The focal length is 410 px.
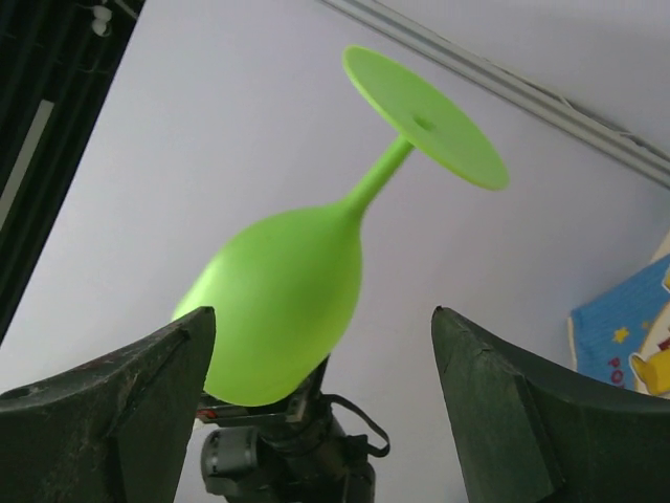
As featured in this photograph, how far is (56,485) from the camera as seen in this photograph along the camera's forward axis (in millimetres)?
63

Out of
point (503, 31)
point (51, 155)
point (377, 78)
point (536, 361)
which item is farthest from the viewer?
point (51, 155)

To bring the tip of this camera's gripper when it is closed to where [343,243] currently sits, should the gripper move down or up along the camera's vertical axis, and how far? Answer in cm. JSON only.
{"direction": "up", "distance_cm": 2.5}

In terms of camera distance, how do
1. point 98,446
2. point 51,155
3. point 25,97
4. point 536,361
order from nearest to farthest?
point 98,446 → point 536,361 → point 25,97 → point 51,155

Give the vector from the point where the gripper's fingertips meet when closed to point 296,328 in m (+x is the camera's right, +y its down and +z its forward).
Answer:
(-0.013, 0.012, 0.032)

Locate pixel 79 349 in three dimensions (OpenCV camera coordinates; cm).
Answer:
(-46.3, 17.1, 73.5)

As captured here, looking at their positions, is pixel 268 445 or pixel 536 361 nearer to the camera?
pixel 536 361

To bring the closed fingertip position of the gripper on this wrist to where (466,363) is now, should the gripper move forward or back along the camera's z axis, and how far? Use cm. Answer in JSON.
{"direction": "back", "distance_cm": 3.7}

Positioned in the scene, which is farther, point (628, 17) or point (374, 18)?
point (374, 18)

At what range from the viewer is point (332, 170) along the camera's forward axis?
0.683 m

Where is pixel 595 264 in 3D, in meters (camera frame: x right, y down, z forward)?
(0.456, 0.017, 0.712)

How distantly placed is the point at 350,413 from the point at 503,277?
375 mm

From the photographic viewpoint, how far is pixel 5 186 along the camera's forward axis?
64.75 inches

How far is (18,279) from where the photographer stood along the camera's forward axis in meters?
1.899

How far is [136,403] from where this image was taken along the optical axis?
0.086 m

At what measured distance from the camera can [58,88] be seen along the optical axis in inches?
65.25

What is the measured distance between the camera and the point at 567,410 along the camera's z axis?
65 millimetres

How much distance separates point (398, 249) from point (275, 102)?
32.2 centimetres

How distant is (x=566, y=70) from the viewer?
57.5 centimetres

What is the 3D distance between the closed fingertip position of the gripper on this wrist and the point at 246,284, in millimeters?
45

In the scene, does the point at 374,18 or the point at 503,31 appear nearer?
the point at 503,31

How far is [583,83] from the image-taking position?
583 millimetres

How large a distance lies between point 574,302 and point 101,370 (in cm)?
79.8

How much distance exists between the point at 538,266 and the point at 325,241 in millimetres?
651

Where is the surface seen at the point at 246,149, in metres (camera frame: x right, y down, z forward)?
(-0.147, -0.175, 0.680)

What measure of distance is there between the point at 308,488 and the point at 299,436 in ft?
0.243

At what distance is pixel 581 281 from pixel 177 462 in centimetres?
77.3
